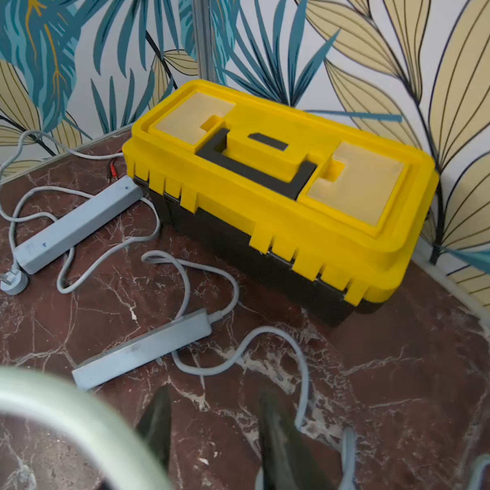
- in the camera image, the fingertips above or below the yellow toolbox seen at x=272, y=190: below
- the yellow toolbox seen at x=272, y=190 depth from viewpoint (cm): 28.4
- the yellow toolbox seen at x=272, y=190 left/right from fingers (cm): right: 6.0
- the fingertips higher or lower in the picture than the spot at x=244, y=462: higher
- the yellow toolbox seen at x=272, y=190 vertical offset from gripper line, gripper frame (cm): up: 0.5
